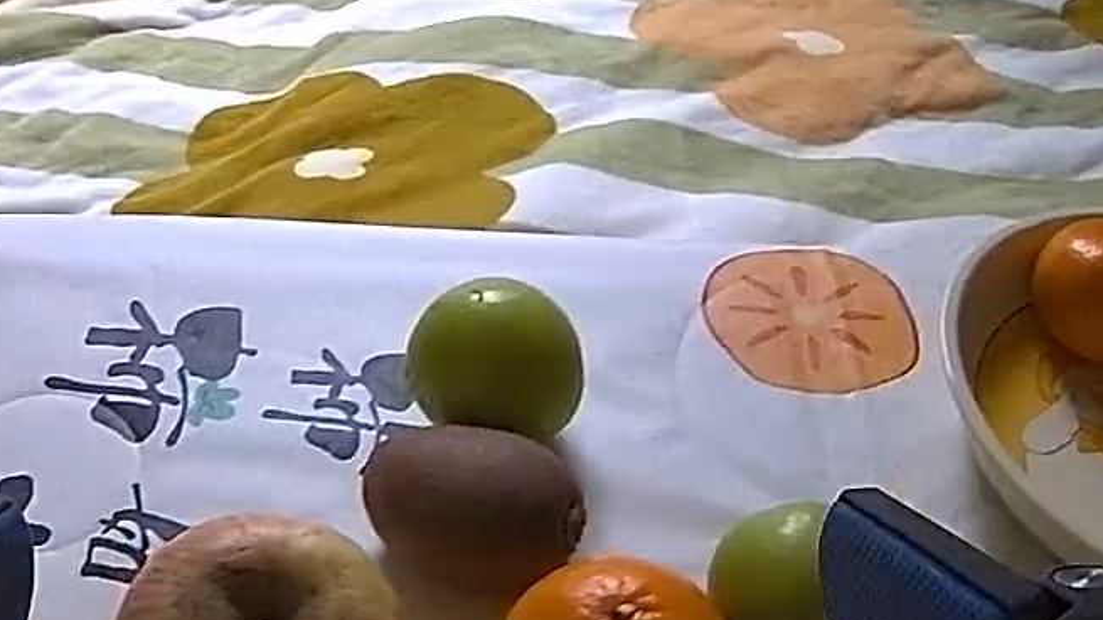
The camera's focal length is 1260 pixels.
Q1. Going from the bottom of the image toward the top, which do you get to later: the green fruit at pixel [497, 358] or the kiwi?
A1. the green fruit

Q2. Using screen coordinates where y increases downward, is the dy needed to move a cursor from the kiwi to the green fruit at pixel [497, 358] negative or positive?
A2. negative

